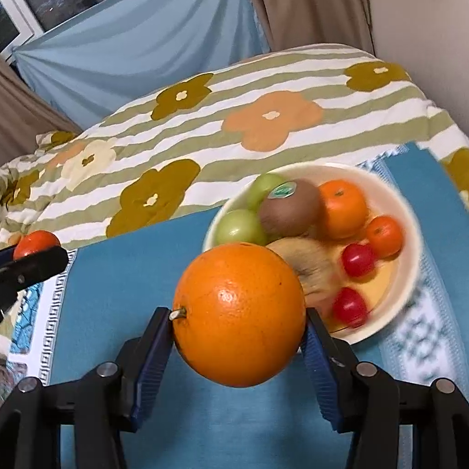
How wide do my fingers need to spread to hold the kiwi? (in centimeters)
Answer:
5.3 cm.
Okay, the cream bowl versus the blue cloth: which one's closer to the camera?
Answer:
The blue cloth.
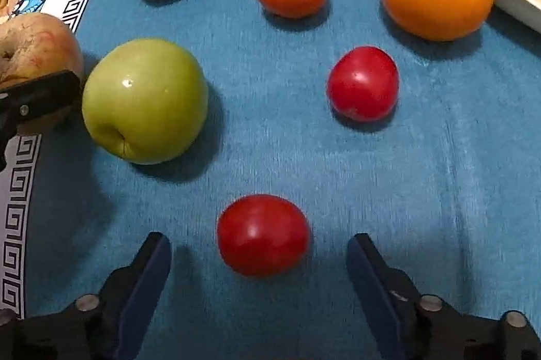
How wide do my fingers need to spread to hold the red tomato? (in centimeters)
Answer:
3.3 cm.
